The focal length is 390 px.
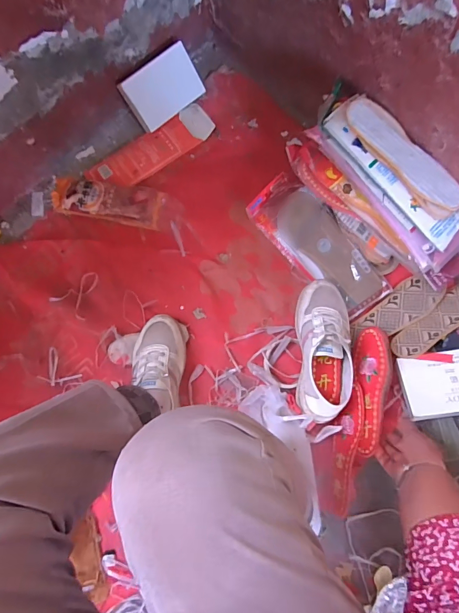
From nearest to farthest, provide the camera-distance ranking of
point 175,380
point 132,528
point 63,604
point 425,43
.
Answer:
point 132,528
point 63,604
point 425,43
point 175,380

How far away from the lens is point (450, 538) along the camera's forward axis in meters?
0.370

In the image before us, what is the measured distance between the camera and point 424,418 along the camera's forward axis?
2.149 feet

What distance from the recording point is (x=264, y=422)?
2.276 ft

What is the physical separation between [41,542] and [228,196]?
26.05 inches

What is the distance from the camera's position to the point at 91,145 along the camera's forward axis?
84.8cm

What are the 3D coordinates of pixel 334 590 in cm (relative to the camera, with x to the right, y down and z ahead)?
(7.5, 20.3, 27.9)

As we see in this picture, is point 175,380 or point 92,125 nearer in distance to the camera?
point 175,380

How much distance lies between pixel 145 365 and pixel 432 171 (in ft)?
1.924

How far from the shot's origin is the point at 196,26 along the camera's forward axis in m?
0.844

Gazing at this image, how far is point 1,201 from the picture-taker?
0.792 meters

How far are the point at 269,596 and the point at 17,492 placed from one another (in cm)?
22.0

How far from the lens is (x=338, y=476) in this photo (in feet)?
2.124

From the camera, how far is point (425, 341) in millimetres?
712

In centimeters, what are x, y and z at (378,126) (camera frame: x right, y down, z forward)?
(24.5, -29.5, 64.0)

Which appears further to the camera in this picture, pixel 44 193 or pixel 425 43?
pixel 44 193

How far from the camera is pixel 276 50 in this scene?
782 millimetres

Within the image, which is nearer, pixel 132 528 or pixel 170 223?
pixel 132 528

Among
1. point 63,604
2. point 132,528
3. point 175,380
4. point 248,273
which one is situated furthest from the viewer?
point 248,273

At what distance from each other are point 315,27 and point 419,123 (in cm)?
24.4

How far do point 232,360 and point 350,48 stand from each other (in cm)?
56.6

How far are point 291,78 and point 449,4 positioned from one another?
0.369 m

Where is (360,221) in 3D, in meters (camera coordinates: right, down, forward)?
(0.251, -0.164, 0.747)
